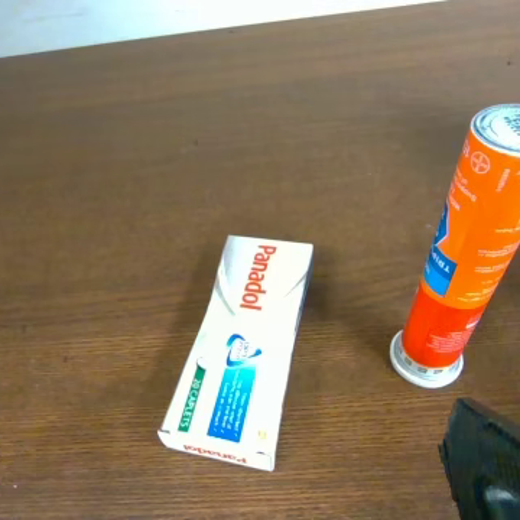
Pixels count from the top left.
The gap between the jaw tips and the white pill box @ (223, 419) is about 113 millimetres.
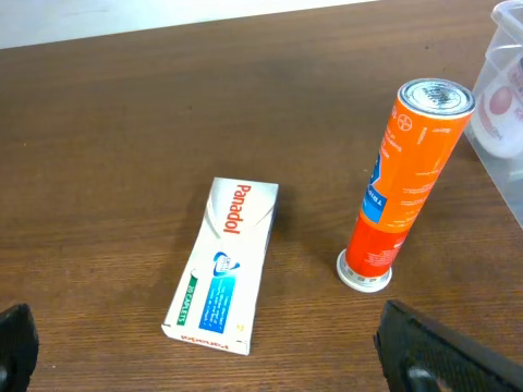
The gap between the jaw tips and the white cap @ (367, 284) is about 168 millimetres.
